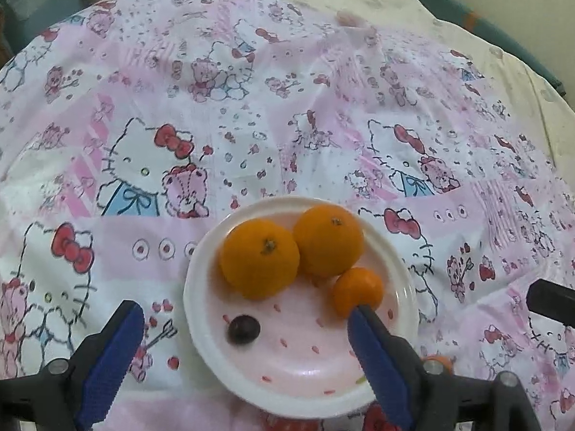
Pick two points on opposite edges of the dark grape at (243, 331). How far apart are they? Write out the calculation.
Real size ≈ 2.4 cm
Opposite edges: (231, 319), (253, 341)
Apparent size = sqrt((253 - 231)^2 + (341 - 319)^2) = 31 px
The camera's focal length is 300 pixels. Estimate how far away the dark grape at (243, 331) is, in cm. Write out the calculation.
Depth = focal length * real size / apparent size = 300 * 2.4 / 31 = 23.2 cm
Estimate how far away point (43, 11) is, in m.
0.286
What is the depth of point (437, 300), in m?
0.249
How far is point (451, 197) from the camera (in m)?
0.315
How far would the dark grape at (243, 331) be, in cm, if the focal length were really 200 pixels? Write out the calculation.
Depth = focal length * real size / apparent size = 200 * 2.4 / 31 = 15.5 cm
